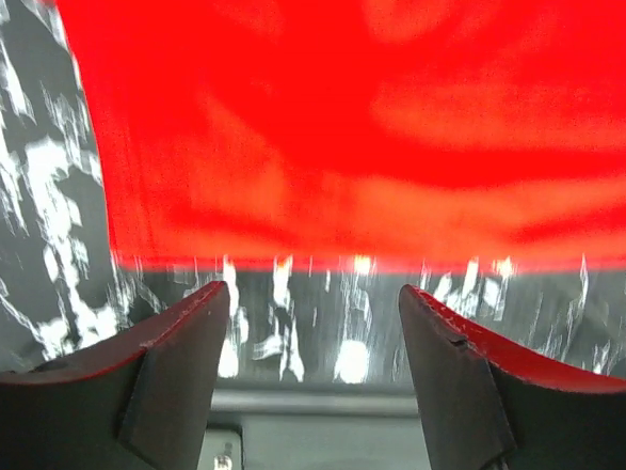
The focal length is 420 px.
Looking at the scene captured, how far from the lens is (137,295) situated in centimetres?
27.4

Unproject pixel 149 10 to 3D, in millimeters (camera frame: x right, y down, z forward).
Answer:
(-79, -109, 204)

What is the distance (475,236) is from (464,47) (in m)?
0.107

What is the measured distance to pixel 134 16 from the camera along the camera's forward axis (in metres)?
0.205

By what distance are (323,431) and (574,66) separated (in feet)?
0.976

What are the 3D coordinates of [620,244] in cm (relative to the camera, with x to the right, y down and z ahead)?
(19.3, 0.6, 25.6)

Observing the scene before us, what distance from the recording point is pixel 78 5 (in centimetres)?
20.3

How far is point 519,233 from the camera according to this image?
0.252 m

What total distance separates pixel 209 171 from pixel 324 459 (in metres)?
0.254

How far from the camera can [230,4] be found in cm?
20.3

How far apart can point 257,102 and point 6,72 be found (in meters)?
0.130

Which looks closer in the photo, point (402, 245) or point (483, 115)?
point (483, 115)

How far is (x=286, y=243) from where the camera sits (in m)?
0.256

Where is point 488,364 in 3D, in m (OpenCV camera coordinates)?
(0.034, 0.025, 0.078)

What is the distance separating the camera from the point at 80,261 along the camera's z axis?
26.3cm

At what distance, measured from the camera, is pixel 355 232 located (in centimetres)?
25.4

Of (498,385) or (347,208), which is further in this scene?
(347,208)

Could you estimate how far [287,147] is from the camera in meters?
0.231

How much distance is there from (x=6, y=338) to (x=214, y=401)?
0.494 feet

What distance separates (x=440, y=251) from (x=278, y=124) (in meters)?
0.126

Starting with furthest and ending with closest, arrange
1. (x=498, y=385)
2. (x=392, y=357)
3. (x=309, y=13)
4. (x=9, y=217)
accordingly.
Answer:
(x=392, y=357), (x=9, y=217), (x=309, y=13), (x=498, y=385)

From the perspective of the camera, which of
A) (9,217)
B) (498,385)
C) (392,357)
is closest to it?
(498,385)

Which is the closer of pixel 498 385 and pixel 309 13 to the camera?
pixel 498 385
